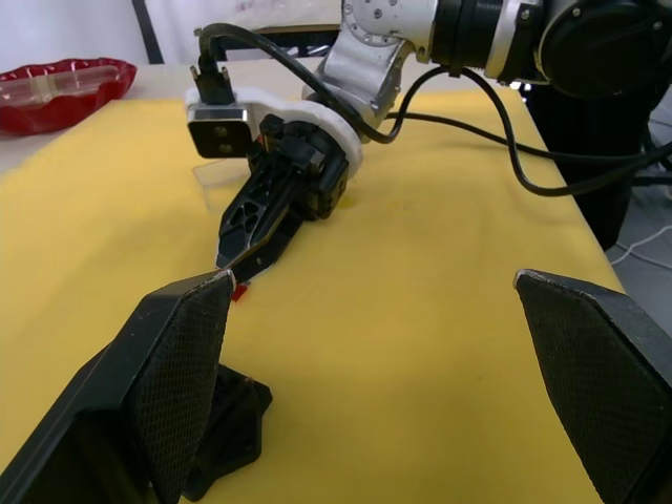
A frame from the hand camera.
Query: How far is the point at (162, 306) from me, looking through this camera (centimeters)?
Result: About 7.2 cm.
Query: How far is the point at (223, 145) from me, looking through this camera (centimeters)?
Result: About 27.8 cm.
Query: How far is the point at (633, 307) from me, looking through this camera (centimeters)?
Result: About 7.2 cm.
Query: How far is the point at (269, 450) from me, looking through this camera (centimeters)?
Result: About 17.0 cm.
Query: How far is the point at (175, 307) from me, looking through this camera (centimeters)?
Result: About 7.2 cm.
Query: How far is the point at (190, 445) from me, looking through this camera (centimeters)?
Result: About 7.3 cm.
